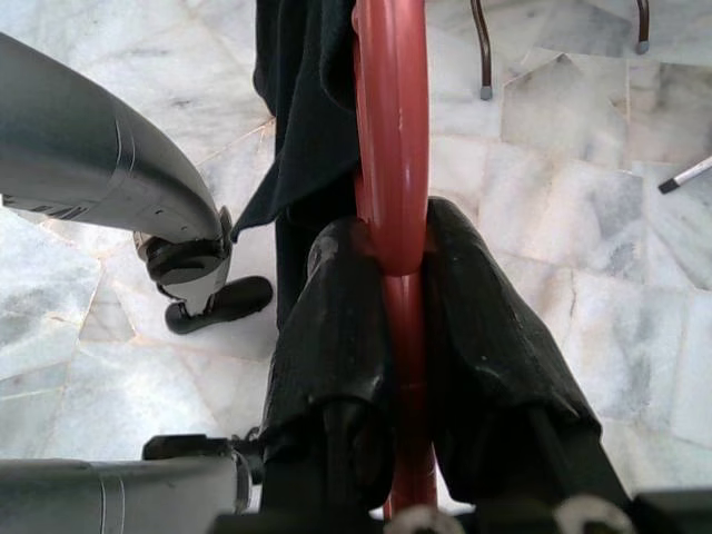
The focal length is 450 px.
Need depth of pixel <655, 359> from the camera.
approximately 841 mm

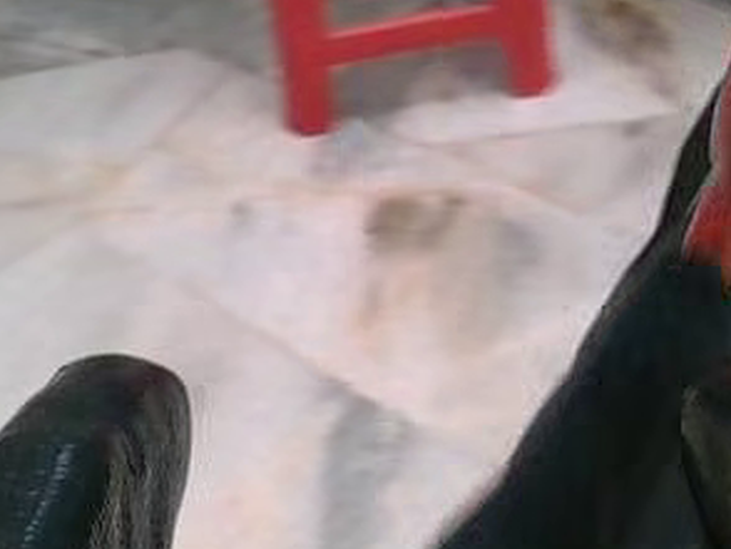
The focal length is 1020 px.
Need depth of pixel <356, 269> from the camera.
approximately 1113 mm

